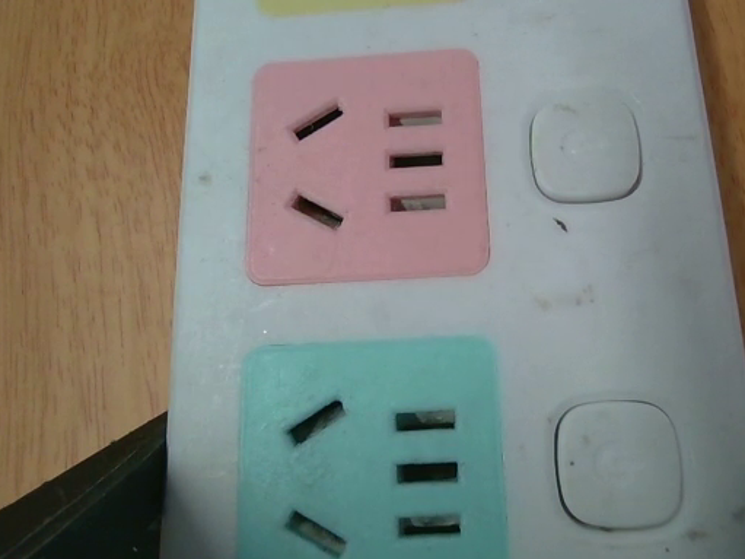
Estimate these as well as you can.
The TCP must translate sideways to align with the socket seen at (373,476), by 1 cm to the left.
